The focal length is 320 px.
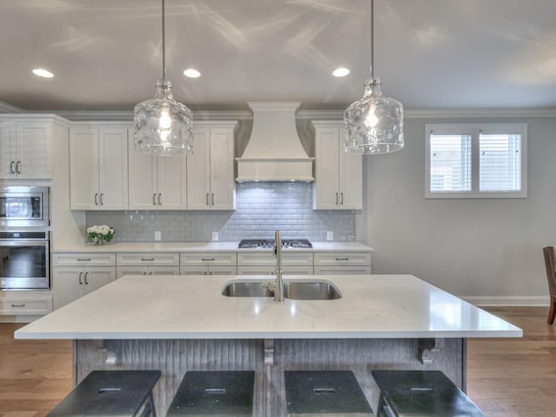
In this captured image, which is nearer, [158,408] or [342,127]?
[158,408]

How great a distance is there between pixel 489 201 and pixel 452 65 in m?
2.19

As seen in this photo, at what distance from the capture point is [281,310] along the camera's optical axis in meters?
1.53

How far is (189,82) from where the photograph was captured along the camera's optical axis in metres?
3.20

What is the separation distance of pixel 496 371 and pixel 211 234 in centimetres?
321

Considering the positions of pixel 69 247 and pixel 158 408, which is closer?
pixel 158 408

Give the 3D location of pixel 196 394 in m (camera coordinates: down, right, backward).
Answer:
(0.80, -0.35, -1.38)

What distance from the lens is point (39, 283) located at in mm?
3524

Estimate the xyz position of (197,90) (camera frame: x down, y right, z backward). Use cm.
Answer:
(-125, -86, -342)

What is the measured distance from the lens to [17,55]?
8.60 feet

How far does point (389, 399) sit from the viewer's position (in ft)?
4.48

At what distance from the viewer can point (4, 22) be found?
7.07 ft

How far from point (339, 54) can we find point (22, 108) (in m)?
3.95

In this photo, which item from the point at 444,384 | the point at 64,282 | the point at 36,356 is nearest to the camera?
the point at 444,384

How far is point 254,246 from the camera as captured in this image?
3680mm

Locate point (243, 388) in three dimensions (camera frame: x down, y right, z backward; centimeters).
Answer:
(80, -15, -143)

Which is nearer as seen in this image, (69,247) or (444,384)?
(444,384)

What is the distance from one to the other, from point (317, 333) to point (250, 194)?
302 centimetres

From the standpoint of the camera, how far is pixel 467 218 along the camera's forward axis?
4266 mm

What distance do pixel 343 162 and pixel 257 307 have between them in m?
2.67

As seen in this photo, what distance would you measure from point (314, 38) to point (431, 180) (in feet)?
8.84

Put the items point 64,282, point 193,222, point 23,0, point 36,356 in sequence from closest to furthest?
1. point 23,0
2. point 36,356
3. point 64,282
4. point 193,222

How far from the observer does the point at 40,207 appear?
3.53 m
